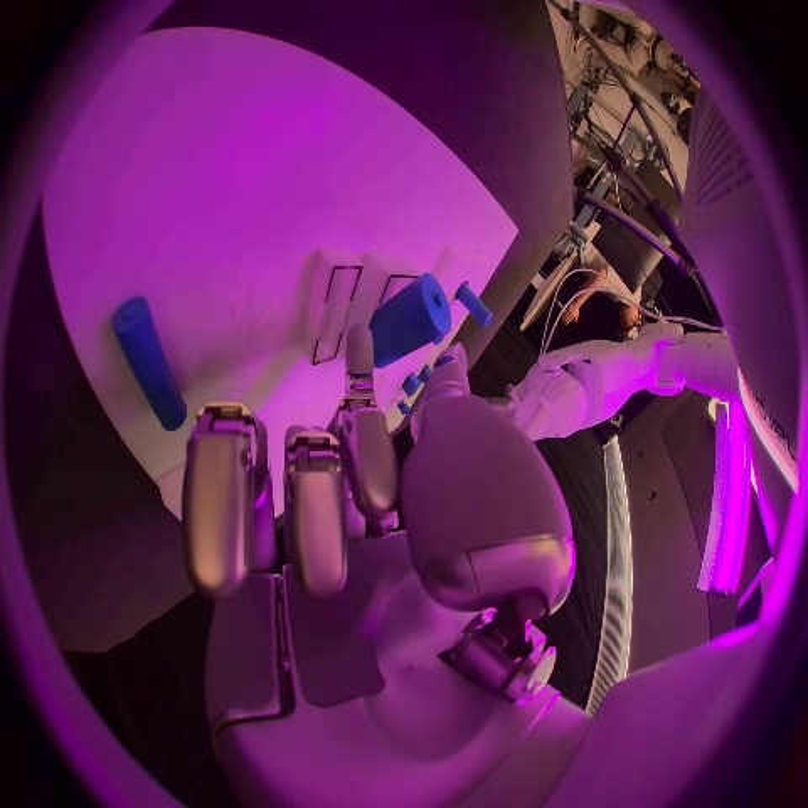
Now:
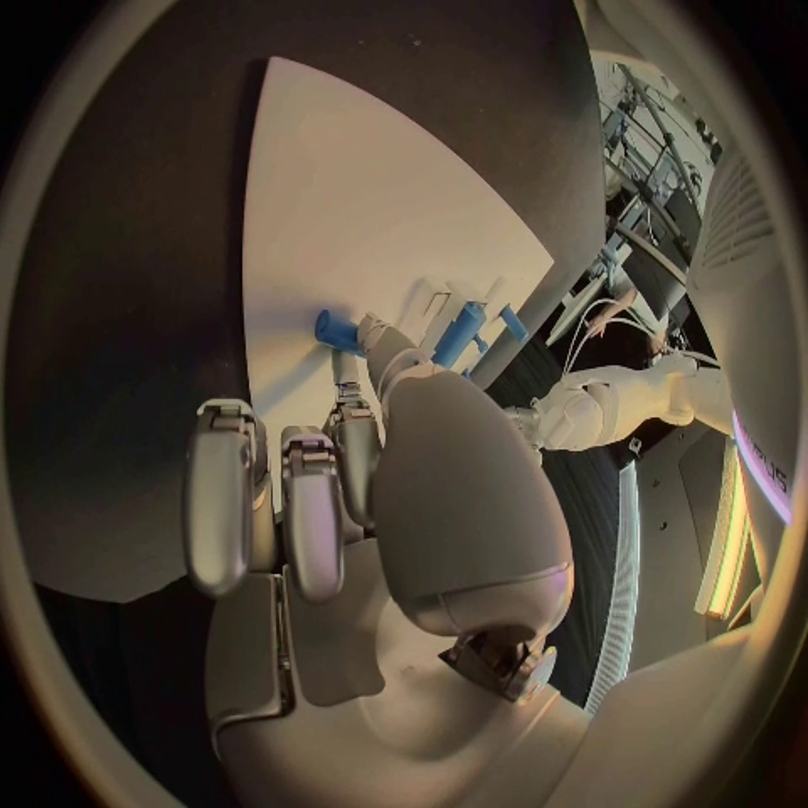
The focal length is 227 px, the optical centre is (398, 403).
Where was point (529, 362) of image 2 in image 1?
[503, 349]
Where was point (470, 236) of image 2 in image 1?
[386, 187]
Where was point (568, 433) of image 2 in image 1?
[548, 420]
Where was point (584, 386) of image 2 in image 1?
[564, 365]
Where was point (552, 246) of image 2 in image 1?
[516, 212]
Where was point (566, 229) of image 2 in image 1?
[530, 192]
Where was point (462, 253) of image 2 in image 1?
[378, 213]
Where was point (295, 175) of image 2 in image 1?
out of view
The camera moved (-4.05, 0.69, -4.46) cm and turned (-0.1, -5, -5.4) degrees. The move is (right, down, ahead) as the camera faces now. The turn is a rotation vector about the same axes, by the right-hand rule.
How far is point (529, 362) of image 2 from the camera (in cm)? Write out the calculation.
Match in image 1: (503, 349)
Lens distortion: too large to triangulate
Estimated depth ≈ 181.0 cm
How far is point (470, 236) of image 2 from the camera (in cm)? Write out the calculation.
Match in image 1: (386, 187)
Lens distortion: too large to triangulate
Estimated depth ≈ 14.0 cm
